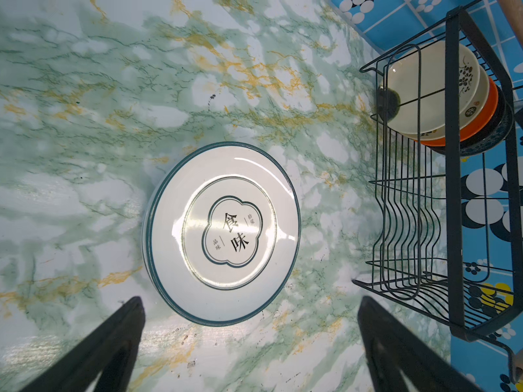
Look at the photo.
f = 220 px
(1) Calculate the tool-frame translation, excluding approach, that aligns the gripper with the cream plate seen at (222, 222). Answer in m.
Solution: Left 0.027 meters; down 0.057 meters
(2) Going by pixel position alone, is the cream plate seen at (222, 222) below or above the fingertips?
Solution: Above
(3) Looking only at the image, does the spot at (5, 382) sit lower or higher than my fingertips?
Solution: Lower
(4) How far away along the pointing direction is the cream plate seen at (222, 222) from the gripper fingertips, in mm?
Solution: 137 millimeters
